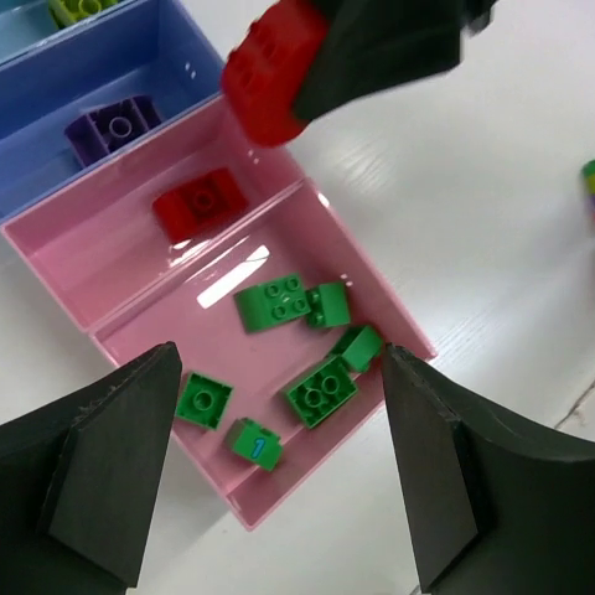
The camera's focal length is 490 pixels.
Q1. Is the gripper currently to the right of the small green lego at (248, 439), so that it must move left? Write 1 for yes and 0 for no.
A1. 1

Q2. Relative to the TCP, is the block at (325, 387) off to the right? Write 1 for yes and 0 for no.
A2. 1

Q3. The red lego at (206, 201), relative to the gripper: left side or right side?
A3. Left

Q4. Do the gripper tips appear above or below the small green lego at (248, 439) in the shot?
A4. Above

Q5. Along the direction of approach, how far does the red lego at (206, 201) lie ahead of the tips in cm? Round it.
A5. 20 centimeters

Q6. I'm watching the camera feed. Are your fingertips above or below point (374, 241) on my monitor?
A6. Below

